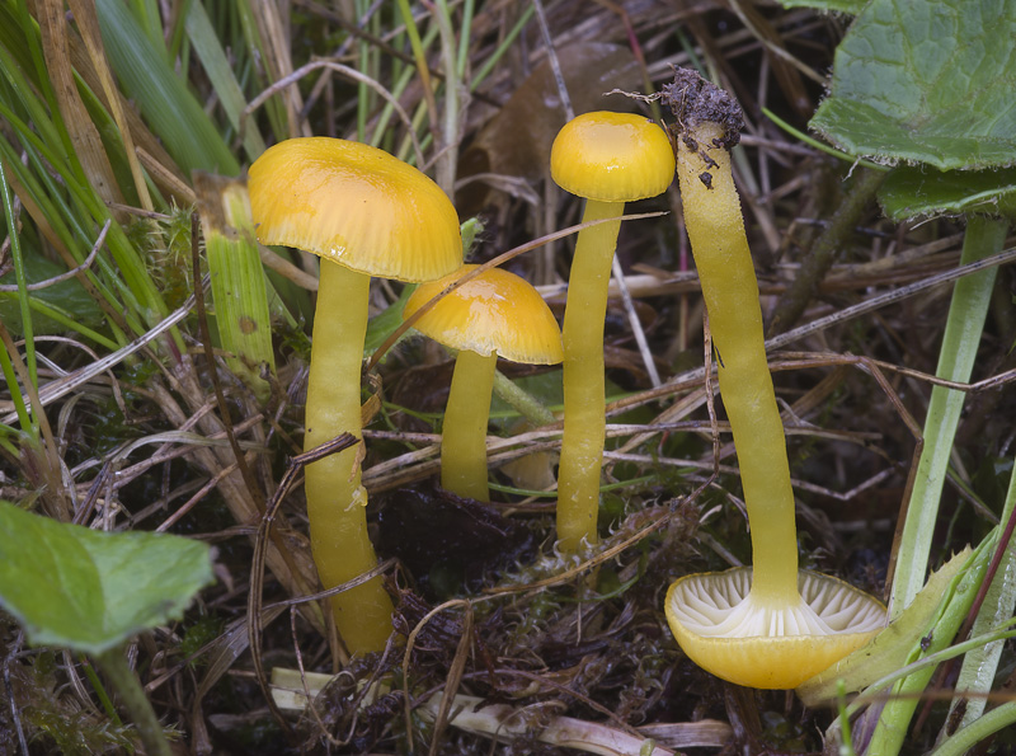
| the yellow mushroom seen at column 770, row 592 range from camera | 12 cm |
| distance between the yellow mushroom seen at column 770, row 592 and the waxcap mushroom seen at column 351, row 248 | 6 cm |
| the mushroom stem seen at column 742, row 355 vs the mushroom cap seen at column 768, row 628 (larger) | the mushroom stem |
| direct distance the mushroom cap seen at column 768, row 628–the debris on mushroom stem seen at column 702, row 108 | 5 cm |
